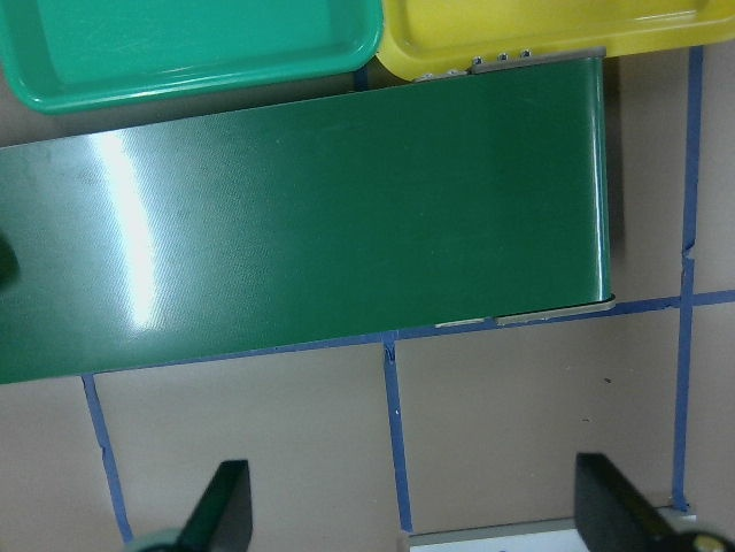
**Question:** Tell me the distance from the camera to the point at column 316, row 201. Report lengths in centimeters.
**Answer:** 32.8 centimeters

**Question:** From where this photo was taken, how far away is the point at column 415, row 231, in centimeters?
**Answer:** 33.2 centimeters

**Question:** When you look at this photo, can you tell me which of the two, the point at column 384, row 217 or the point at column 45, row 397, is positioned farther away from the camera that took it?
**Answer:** the point at column 45, row 397

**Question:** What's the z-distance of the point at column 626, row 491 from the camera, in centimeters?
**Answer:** 12.2 centimeters

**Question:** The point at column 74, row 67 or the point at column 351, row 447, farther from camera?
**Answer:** the point at column 351, row 447

